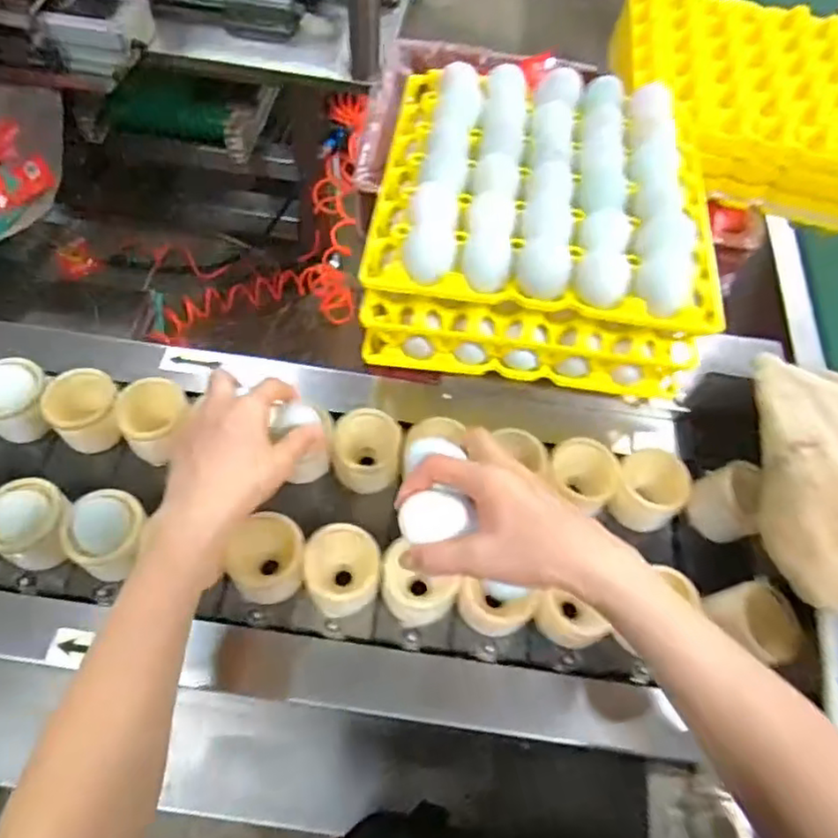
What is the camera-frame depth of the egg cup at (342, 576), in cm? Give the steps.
Edge pixels: (340, 522), (340, 618)
Actual size across the line of sight: about 7.8 cm
Apparent size = 618 - 522 = 96 px
Focal length: about 650 px
Depth = focal length * actual size / apparent size = 650 * 7.8 / 96 = 52.8 cm
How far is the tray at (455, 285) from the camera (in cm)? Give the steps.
Edge pixels: (368, 226), (719, 276)
Actual size across the line of sight: about 32.5 cm
Apparent size = sqrt((719 - 368)^2 + (276 - 226)^2) = 355 px
Depth = focal length * actual size / apparent size = 650 * 32.5 / 355 = 59.5 cm
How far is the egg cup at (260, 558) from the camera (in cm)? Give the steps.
Edge pixels: (264, 511), (264, 605)
Actual size across the line of sight: about 7.6 cm
Apparent size = 605 - 511 = 94 px
Depth = focal length * actual size / apparent size = 650 * 7.6 / 94 = 52.6 cm
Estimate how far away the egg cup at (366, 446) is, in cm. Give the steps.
Edge pixels: (366, 408), (366, 495)
Actual size across the line of sight: about 7.7 cm
Apparent size = 495 - 408 = 87 px
Depth = focal length * actual size / apparent size = 650 * 7.7 / 87 = 57.5 cm
